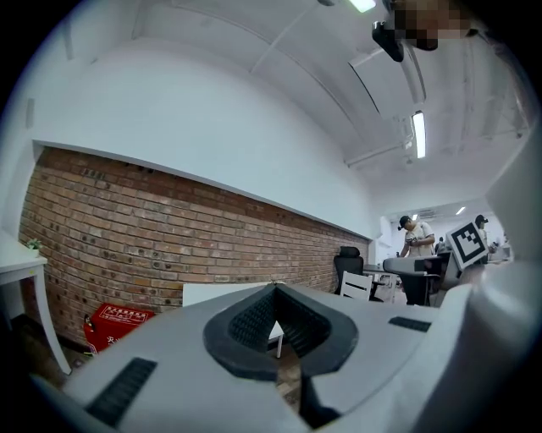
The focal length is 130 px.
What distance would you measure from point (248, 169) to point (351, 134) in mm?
2334

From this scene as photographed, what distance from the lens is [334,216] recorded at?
1.588 metres

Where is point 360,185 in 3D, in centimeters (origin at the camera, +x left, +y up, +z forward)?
(-207.0, 75.4, 261.2)

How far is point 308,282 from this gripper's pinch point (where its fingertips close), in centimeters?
144.9

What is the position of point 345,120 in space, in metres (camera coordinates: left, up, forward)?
(-1.259, 1.684, 1.714)

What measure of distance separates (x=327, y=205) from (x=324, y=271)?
2.840 ft

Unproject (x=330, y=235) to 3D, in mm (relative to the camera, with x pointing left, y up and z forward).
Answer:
(-827, -255, 1705)

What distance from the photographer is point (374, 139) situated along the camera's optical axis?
1937mm

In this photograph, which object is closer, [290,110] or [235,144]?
[235,144]

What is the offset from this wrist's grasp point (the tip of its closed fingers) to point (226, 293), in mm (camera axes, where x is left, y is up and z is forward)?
(283, -403, 570)

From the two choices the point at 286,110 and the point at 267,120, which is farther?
the point at 286,110

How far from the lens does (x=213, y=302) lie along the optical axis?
7.1 cm

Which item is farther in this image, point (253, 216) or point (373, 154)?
point (373, 154)

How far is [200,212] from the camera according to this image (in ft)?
2.650

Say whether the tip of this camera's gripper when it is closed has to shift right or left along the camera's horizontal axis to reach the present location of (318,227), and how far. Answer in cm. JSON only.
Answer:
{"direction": "right", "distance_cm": 56.8}

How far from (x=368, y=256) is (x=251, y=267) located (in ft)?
10.836

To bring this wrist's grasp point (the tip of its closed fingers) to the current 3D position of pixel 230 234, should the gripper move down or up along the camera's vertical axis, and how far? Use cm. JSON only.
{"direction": "down", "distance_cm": 7.4}

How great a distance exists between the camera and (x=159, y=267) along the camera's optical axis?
23.64 inches

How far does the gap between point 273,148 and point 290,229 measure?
80.7 cm

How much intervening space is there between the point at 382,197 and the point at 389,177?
0.605 metres

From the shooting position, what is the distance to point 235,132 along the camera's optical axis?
884 mm

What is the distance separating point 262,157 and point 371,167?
10.108ft

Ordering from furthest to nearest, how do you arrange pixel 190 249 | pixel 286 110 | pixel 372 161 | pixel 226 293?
pixel 372 161
pixel 286 110
pixel 190 249
pixel 226 293

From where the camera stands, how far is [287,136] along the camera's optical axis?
1.263m

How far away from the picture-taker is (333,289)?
1605mm

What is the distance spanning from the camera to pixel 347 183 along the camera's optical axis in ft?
6.824

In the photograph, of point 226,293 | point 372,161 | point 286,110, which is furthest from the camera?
point 372,161
